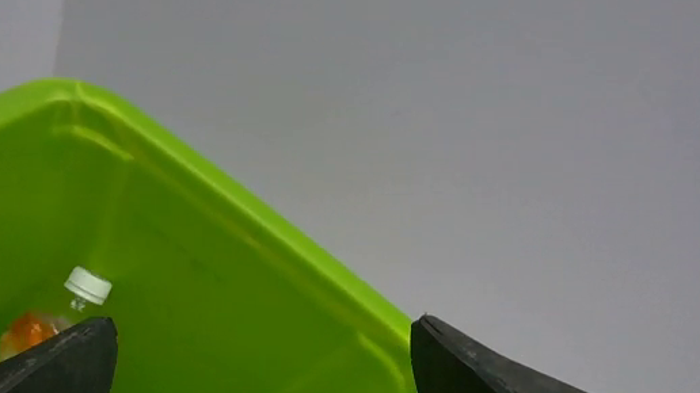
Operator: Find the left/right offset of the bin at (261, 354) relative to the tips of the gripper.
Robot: 0.4 inches left
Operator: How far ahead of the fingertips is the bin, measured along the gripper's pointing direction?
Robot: Roughly 4.0 inches
